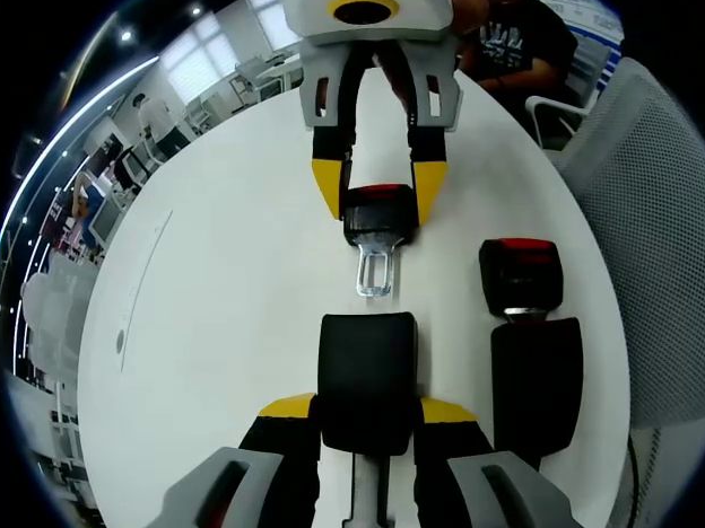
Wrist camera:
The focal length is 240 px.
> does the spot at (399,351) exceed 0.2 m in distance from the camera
no
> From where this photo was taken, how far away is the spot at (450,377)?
0.117 m
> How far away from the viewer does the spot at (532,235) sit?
0.143 m
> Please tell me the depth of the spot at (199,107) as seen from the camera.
2.578 m
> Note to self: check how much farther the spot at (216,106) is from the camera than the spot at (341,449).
2.659 m
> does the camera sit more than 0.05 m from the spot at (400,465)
yes
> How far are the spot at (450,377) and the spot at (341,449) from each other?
0.072 m
